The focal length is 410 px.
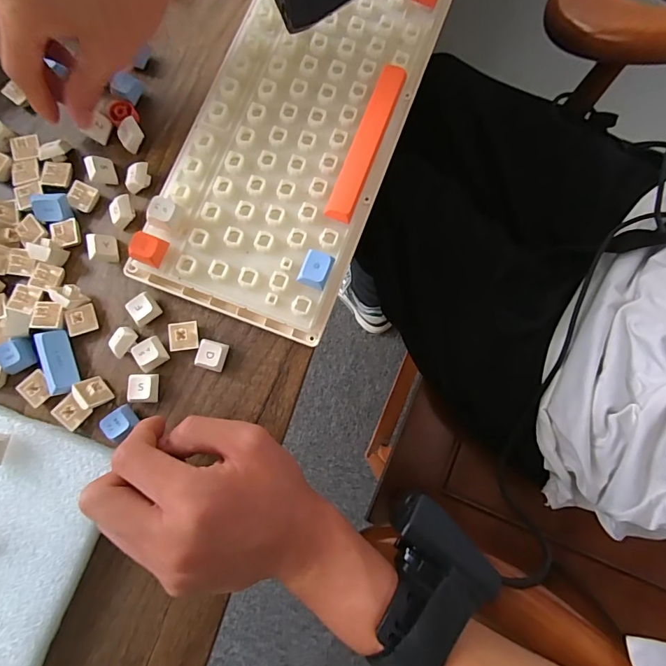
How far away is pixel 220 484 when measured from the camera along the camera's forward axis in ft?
0.653

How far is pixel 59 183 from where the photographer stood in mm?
290

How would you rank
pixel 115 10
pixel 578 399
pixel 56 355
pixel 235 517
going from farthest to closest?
pixel 578 399 > pixel 56 355 > pixel 115 10 > pixel 235 517

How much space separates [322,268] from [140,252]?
108mm

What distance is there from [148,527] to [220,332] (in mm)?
122

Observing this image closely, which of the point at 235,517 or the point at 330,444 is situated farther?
the point at 330,444

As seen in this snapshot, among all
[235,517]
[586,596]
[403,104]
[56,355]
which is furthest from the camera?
[586,596]

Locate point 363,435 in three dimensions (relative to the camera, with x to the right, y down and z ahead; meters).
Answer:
(0.072, 0.245, 0.984)

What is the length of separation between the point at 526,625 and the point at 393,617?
11.0cm

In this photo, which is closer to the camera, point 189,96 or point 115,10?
point 115,10

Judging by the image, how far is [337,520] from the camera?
24.5 cm

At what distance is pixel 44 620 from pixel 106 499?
0.103 meters

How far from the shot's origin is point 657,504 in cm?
35.5

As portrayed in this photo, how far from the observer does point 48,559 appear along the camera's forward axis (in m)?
0.234

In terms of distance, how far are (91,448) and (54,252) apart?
13.2cm

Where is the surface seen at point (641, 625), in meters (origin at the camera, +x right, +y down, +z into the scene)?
(0.363, 0.345, 0.485)

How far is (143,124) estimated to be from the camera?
30.2 cm

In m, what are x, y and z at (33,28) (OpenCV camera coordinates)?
(-0.157, -0.160, 0.217)

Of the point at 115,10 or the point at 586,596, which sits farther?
the point at 586,596

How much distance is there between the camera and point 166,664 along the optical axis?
0.792 ft

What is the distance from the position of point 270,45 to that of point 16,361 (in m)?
0.271

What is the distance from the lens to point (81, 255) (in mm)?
287

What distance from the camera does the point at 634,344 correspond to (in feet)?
1.250
